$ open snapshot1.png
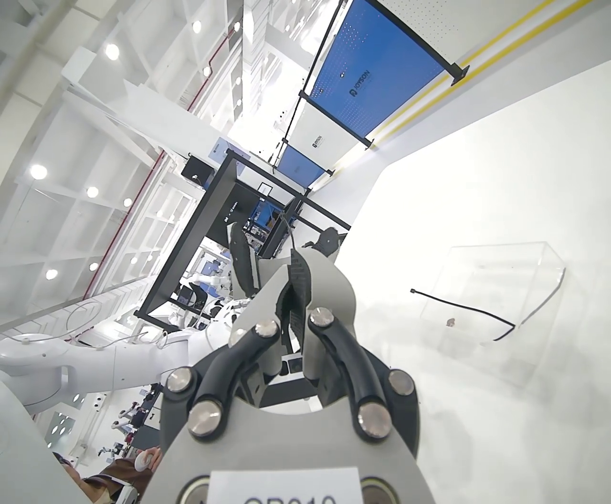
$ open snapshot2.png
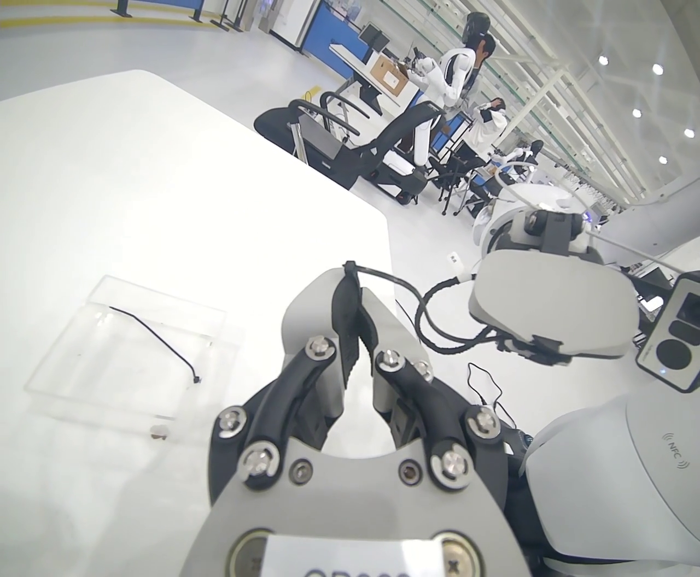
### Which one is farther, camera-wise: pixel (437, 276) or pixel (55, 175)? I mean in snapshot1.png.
pixel (55, 175)

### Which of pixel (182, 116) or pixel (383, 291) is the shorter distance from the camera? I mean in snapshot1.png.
pixel (383, 291)

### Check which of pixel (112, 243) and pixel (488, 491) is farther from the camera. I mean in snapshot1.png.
pixel (112, 243)

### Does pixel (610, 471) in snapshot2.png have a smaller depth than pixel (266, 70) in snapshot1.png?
yes

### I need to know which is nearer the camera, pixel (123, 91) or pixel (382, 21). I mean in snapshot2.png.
pixel (123, 91)

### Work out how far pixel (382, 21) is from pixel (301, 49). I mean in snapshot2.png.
142 cm

